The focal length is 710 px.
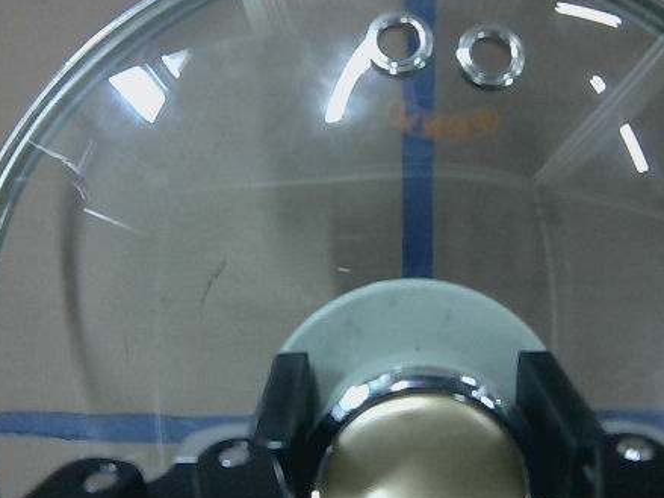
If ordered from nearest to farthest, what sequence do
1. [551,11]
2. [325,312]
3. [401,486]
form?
[401,486] < [325,312] < [551,11]

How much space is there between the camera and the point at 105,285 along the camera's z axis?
23.9 cm

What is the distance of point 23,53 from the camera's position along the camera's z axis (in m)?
0.229

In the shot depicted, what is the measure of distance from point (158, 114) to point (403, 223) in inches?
3.36

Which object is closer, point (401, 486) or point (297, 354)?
point (401, 486)

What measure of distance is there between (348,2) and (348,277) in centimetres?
8.7

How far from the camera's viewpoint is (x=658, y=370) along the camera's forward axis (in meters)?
0.235

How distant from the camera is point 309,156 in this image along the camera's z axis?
0.746ft

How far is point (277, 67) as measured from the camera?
22.0 cm

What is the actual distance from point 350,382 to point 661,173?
0.464 feet

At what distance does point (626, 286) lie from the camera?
0.230m

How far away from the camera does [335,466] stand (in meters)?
0.125

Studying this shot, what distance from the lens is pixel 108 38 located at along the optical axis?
0.198 meters

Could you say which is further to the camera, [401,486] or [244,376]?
[244,376]

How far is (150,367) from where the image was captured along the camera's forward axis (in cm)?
24.5

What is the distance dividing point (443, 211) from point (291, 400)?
0.113 m

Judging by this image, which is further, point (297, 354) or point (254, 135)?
point (254, 135)

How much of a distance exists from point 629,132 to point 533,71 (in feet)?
0.120

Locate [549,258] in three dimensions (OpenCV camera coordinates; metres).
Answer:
(0.071, 0.003, 0.229)

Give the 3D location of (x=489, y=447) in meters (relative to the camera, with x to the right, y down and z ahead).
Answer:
(0.027, 0.034, 0.123)

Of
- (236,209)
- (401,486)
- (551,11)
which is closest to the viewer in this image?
(401,486)

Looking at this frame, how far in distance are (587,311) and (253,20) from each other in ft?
0.466

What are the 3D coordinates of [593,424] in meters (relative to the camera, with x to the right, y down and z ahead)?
(0.045, 0.030, 0.120)
